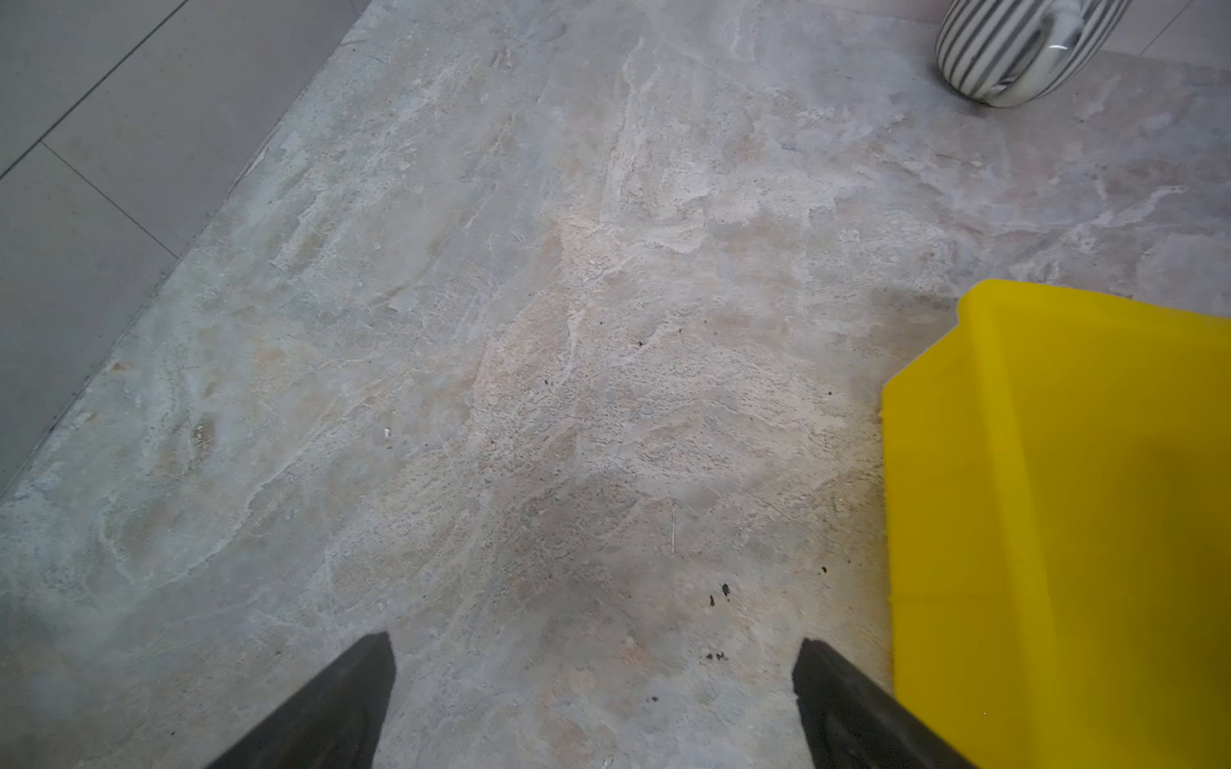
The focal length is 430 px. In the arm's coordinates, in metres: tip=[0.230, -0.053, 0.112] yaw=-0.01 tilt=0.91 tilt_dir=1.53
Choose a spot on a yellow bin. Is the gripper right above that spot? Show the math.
Yellow bin: pixel (1071, 634)
Going straight down, the gripper lands at: (596, 621)
Gap right in the picture ≈ 0.208 m
Gap up in the picture ≈ -0.005 m
Picture right, in the arm's axes = (cos(yaw), sin(yaw)) = (cos(-0.01), sin(-0.01)) = (1.000, -0.010)
Picture up, in the arm's axes = (-sin(yaw), cos(yaw)) = (0.010, 1.000)
Move = gap right × picture right + gap up × picture up = 0.208 × (1.000, -0.010) + (-0.005) × (0.010, 1.000) = (0.208, -0.007) m
Goal = tip + move = (0.230, -0.053) + (0.208, -0.007) = (0.438, -0.060) m
Distance to move = √(0.208² + (-0.007)²) = 0.208 m
Lined up (within 0.02 m)? 0.208 ≥ 0.02, so no
